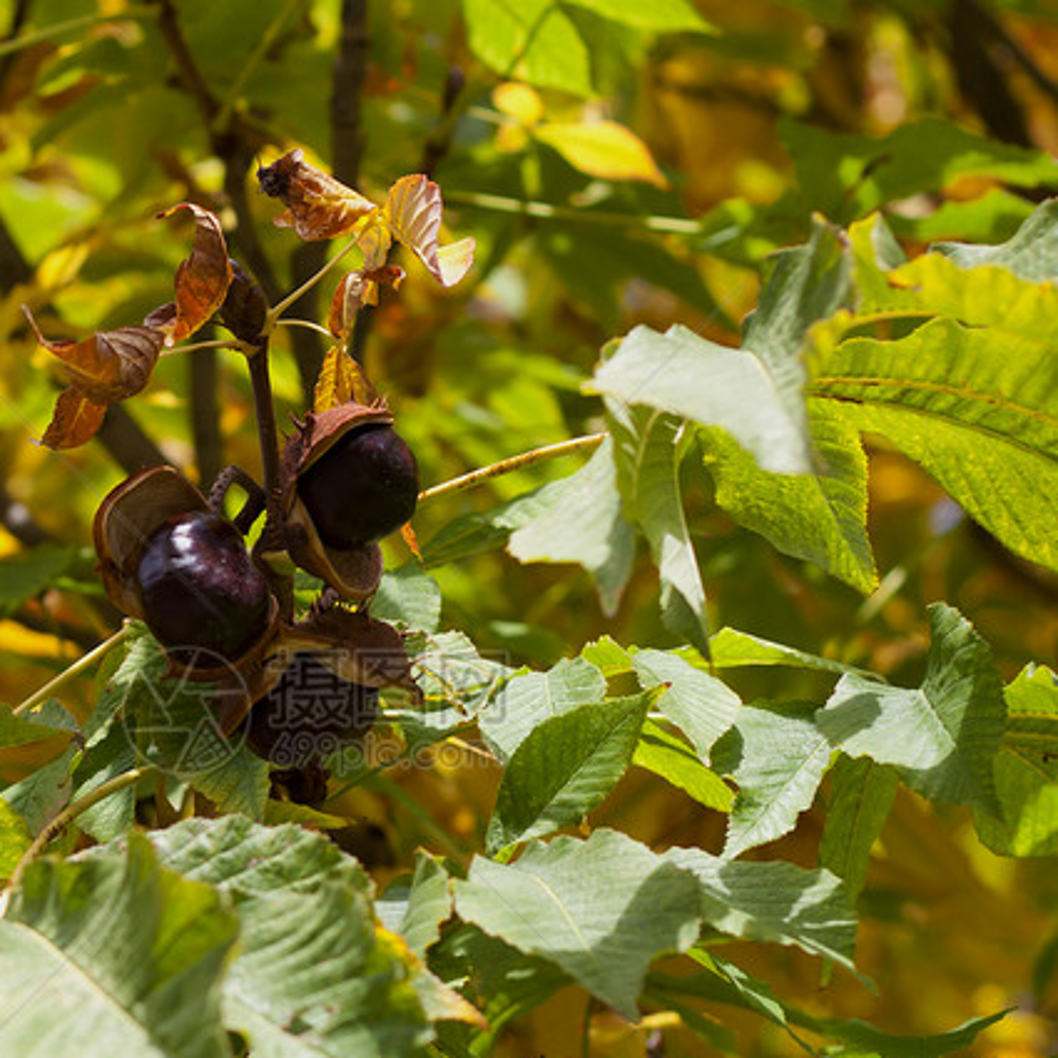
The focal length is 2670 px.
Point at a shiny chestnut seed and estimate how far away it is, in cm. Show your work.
Location: (202, 588)
Edge pixels: (170, 521), (235, 658)
Span in pixels = √((235 - 170)² + (658 - 521)²) = 152 px
Actual span ≈ 3.1 cm
Depth = focal length × actual span / span in pixels = 2670 × 3.1 / 152 = 54.5 cm
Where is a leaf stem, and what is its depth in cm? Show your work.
Location: (514, 464)
Edge pixels: (421, 494), (603, 434)
Span in pixels = √((603 - 421)² + (494 - 434)²) = 192 px
Actual span ≈ 4.3 cm
Depth = focal length × actual span / span in pixels = 2670 × 4.3 / 192 = 59.8 cm
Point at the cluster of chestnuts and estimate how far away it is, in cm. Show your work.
Location: (257, 593)
Edge pixels: (252, 745), (304, 419)
Span in pixels = √((304 - 252)² + (745 - 419)²) = 330 px
Actual span ≈ 7.0 cm
Depth = focal length × actual span / span in pixels = 2670 × 7.0 / 330 = 56.6 cm
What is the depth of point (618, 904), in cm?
51.6
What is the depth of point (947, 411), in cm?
55.9
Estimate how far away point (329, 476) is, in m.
0.561
